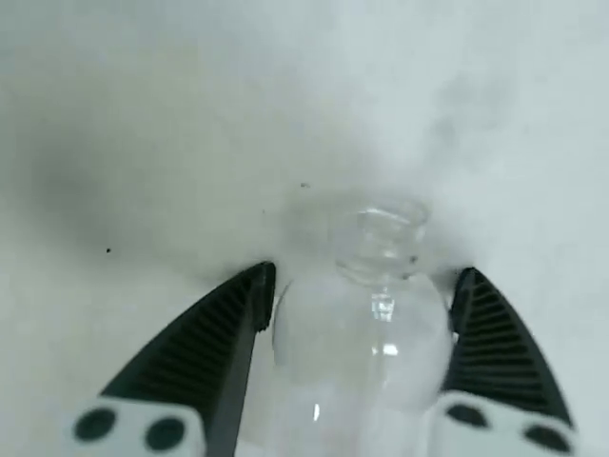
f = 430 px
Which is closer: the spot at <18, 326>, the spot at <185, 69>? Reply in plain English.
Pretty sure it's the spot at <185, 69>.
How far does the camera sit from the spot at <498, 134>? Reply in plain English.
Estimated at 4.6 in.
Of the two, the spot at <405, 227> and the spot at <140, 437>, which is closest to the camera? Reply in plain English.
That's the spot at <140, 437>.
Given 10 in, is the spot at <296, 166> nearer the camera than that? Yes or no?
Yes.
